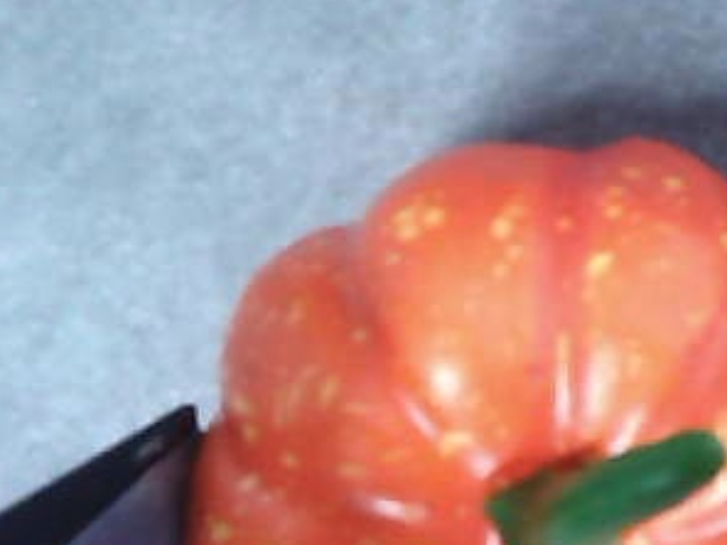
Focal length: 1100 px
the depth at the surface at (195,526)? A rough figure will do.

4 in

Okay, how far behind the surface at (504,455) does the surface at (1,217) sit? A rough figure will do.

3 in

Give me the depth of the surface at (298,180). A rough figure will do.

7 in

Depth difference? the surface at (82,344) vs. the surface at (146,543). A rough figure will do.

3 in

